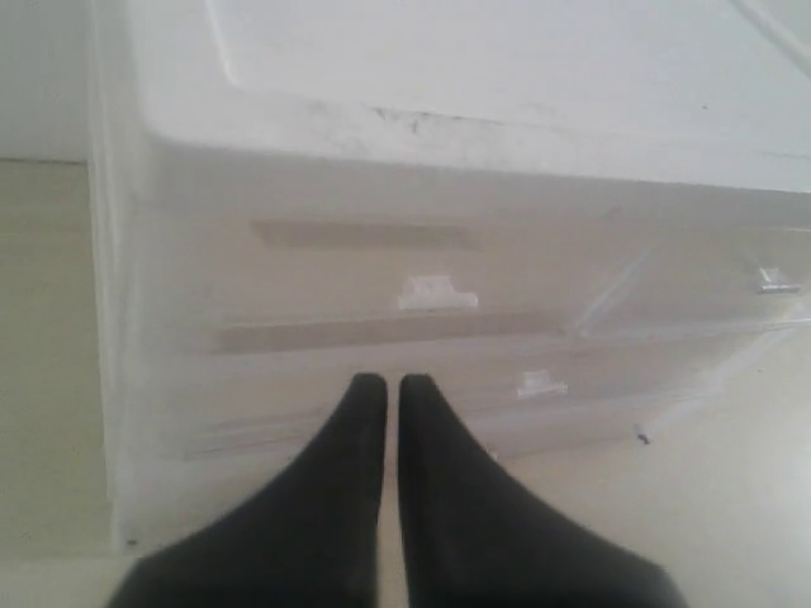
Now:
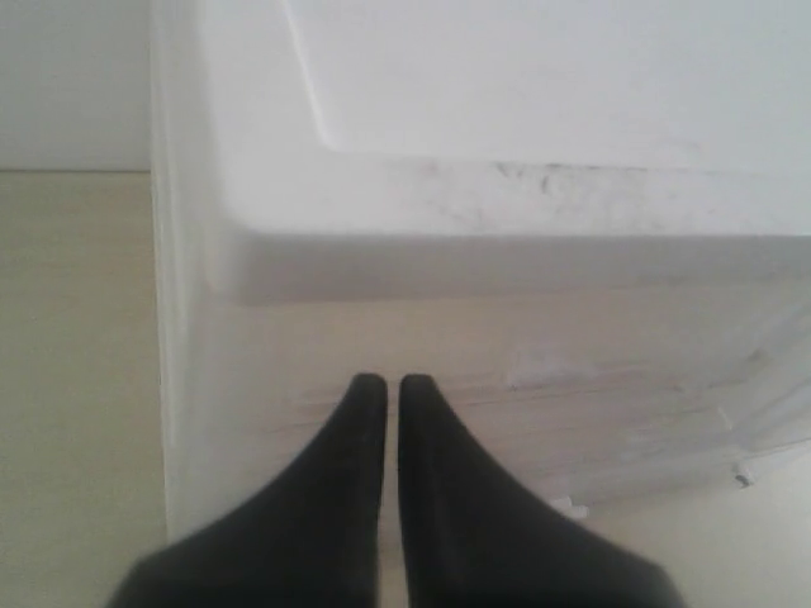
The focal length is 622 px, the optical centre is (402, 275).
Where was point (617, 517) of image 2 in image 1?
hidden
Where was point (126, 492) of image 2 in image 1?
[69, 470]
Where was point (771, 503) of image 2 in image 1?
[687, 496]
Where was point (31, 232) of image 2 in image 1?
out of view
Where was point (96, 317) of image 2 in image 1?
[47, 304]
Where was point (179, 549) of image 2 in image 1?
on the gripper
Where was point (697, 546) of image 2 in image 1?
[615, 533]
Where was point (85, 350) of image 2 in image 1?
[35, 334]
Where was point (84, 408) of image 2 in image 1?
[31, 390]
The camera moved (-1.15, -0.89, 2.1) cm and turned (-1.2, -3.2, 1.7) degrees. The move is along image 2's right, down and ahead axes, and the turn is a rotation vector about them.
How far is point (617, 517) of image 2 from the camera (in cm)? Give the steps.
In image 1: hidden, so can't triangulate
Depth ≈ 35.1 cm
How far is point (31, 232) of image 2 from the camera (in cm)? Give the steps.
In image 1: out of view, so can't triangulate
Depth ≈ 35.6 cm
